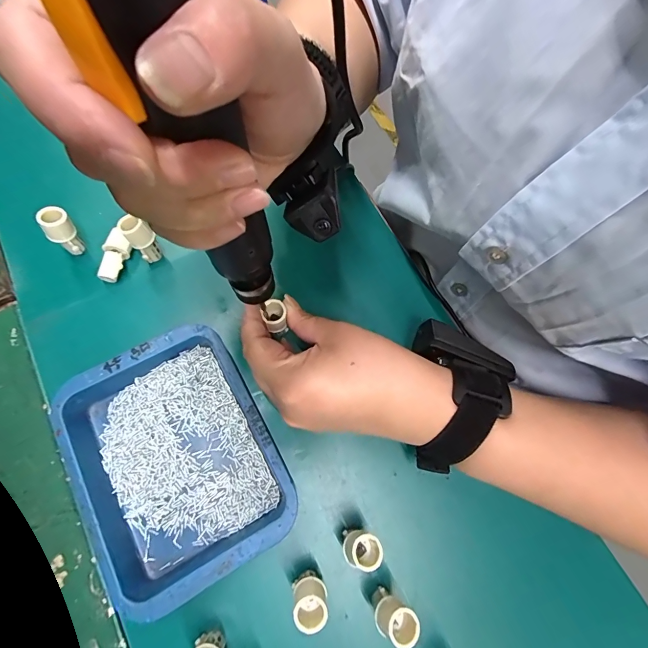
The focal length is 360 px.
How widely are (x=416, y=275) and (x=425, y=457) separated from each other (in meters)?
0.161

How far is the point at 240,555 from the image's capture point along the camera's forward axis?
0.218m

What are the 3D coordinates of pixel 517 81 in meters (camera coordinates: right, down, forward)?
(0.087, -0.109, 0.160)

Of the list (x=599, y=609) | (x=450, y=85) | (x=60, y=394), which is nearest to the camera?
(x=450, y=85)

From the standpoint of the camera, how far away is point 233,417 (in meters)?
0.255

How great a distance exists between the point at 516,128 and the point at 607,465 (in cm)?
18.4

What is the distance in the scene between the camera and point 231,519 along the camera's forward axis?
0.240 meters

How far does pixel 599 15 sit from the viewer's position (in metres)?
0.142

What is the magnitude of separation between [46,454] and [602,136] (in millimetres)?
369

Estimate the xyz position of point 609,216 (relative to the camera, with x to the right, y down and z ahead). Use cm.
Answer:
(11.9, -4.5, 14.9)

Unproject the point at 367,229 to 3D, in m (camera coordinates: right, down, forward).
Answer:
(0.041, -0.088, 0.332)

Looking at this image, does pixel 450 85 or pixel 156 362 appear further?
pixel 156 362

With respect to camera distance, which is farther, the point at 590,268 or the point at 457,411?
the point at 457,411

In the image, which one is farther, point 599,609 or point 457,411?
point 599,609

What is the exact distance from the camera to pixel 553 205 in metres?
0.163

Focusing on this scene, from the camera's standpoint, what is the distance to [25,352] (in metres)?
0.271

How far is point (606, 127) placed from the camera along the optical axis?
150mm

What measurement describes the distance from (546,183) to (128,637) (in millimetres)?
345

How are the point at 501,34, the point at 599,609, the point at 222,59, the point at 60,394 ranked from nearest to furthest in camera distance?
1. the point at 222,59
2. the point at 501,34
3. the point at 60,394
4. the point at 599,609

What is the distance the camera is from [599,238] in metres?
0.153

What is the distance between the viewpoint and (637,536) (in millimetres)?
200

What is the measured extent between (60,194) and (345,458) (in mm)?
341

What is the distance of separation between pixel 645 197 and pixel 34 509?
0.380 meters
